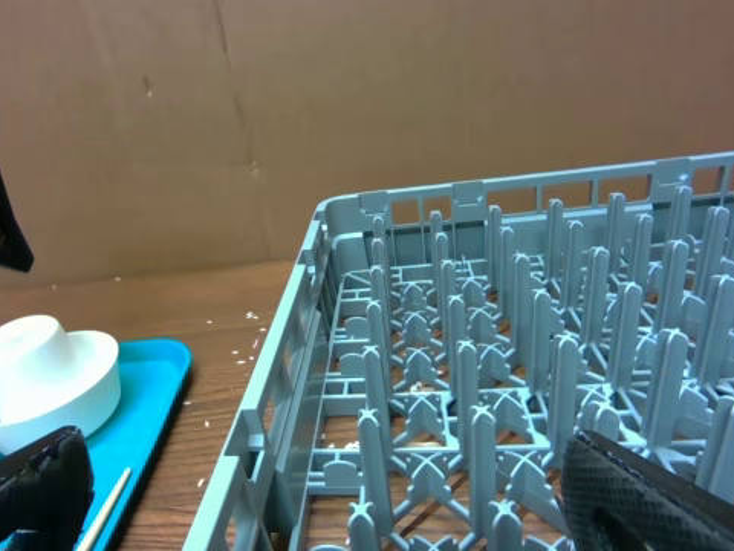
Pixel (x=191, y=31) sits 51.7 centimetres from the camera.
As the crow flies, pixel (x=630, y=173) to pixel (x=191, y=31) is 46.9 centimetres.
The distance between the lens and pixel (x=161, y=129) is 56.4 centimetres.
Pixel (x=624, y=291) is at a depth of 32.2 centimetres.
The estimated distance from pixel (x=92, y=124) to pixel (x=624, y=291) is 57.4 centimetres.
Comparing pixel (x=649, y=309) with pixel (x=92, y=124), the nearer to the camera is pixel (x=649, y=309).
